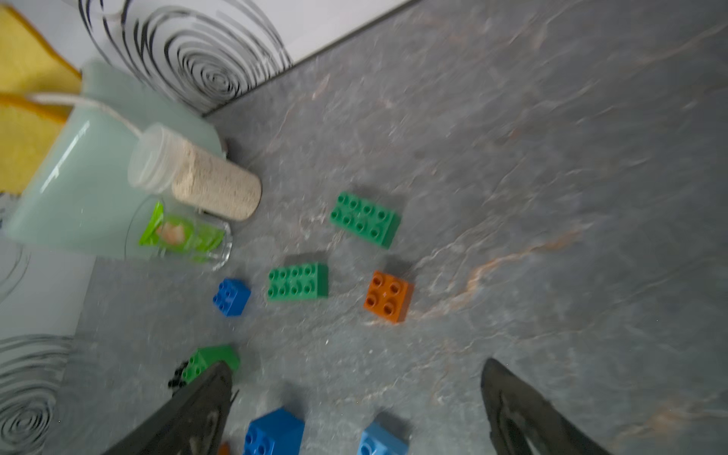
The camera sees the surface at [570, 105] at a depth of 19.5 cm.
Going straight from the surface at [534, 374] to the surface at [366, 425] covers 13.3 cm.
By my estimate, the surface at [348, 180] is 28.0 cm from the camera.
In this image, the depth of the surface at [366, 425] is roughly 21.1 cm.
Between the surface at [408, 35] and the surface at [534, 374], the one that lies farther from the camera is the surface at [408, 35].
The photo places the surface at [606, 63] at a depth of 19.0 cm.
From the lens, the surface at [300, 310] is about 27.0 cm away.
